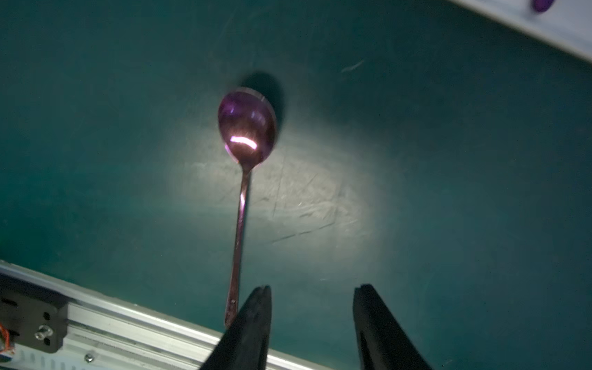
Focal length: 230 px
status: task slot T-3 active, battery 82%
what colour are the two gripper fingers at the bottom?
the gripper fingers are black.

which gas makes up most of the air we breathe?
nitrogen makes up most of the air, at about 78 percent.

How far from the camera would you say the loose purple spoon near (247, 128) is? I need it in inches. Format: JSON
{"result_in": 6.0}

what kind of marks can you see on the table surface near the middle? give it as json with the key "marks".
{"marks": "scratches"}

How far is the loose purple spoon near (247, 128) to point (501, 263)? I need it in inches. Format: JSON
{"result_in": 8.9}

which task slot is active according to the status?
slot T-3

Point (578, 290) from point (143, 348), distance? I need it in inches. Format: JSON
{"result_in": 16.0}

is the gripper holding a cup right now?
no, there's no cup between the gripper's fingers.

